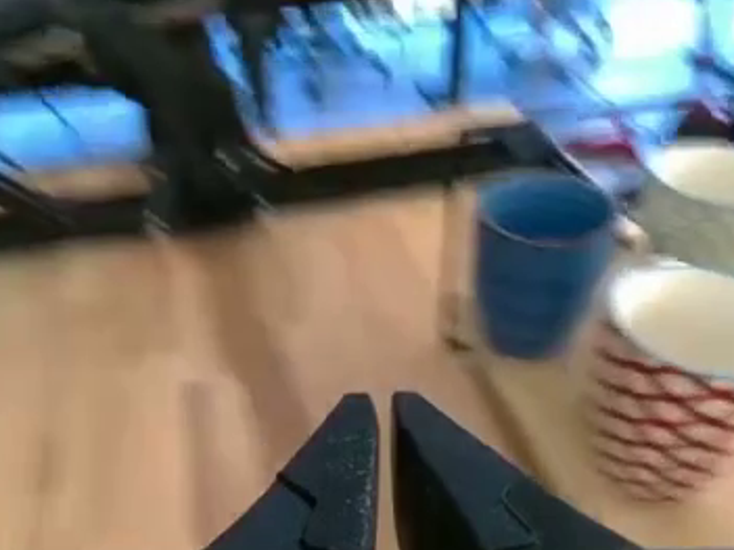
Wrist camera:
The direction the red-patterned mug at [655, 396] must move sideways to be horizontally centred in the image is left.
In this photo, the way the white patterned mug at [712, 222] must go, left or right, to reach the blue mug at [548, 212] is left.
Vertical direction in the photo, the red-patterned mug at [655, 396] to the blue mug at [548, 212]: up.
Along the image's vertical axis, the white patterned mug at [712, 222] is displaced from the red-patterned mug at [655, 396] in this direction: up.
